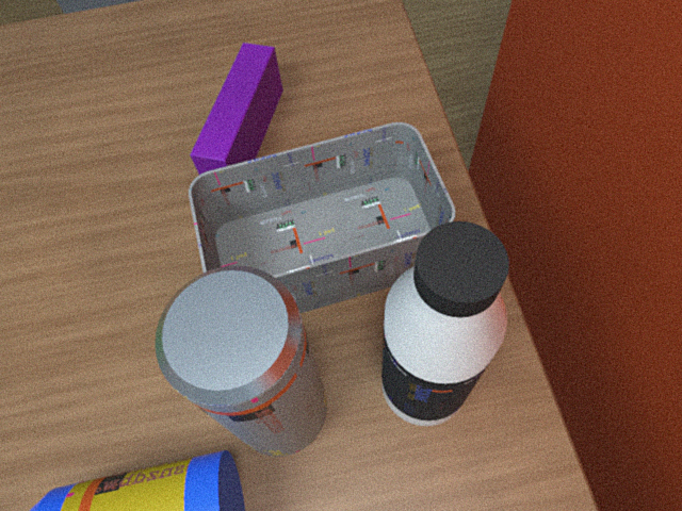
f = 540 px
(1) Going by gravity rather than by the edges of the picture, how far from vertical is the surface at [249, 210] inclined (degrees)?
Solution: 1 degree
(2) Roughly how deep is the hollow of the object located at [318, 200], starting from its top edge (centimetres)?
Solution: 5.5 centimetres
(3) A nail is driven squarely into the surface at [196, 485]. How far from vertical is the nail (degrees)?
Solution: 23 degrees
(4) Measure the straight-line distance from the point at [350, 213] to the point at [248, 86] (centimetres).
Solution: 11.1 centimetres
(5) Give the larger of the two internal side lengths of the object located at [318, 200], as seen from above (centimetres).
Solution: 13.9 centimetres
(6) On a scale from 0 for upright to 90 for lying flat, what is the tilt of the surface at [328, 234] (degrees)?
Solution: 90 degrees
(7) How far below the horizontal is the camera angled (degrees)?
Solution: 62 degrees
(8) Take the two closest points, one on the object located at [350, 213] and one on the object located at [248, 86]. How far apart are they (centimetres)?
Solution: 1.5 centimetres
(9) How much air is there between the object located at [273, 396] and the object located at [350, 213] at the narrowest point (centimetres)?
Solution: 2.7 centimetres
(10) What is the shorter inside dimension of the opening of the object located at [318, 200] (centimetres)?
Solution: 7.8 centimetres
